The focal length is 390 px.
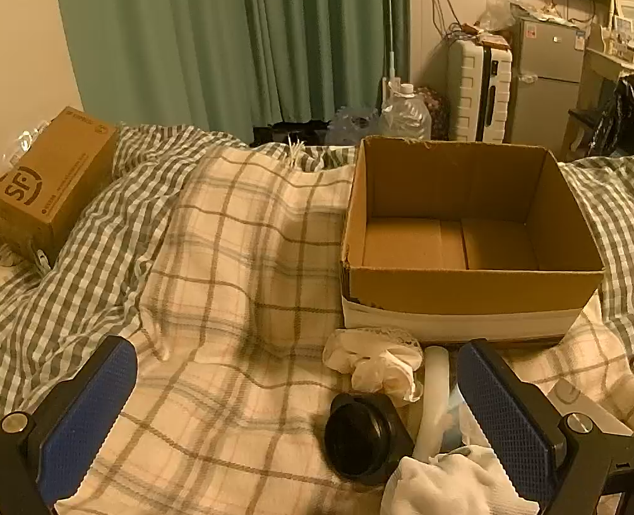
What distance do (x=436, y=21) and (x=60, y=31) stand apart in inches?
77.86

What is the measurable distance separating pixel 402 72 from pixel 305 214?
1993 millimetres

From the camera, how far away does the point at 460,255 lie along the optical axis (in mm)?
412

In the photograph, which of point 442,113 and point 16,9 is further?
point 442,113

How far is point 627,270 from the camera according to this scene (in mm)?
355

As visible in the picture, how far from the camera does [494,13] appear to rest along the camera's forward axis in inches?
65.87

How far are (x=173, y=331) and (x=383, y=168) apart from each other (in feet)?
0.908

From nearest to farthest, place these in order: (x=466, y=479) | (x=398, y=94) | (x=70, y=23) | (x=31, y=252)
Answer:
(x=466, y=479)
(x=31, y=252)
(x=70, y=23)
(x=398, y=94)

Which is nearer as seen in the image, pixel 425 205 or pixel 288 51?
pixel 425 205

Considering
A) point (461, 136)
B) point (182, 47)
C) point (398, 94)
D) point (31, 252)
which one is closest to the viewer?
point (31, 252)

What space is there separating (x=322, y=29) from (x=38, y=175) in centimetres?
200.3

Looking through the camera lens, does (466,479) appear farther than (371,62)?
No

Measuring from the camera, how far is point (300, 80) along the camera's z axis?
7.151 ft

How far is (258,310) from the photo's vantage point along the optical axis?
38.4 cm

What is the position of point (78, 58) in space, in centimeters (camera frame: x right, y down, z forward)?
(-55.7, -46.0, 69.7)

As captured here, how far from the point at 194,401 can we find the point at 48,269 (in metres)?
0.282

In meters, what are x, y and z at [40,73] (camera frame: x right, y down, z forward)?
(-0.512, -0.334, 0.525)

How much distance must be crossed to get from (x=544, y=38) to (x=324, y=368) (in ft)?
6.533

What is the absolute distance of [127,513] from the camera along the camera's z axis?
7.47 inches

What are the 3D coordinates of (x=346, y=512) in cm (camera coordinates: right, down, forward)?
(2.2, 17.6, 22.6)

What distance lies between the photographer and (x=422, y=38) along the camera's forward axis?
1927 mm

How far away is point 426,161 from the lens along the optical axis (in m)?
0.403

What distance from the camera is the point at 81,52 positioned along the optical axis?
0.701m
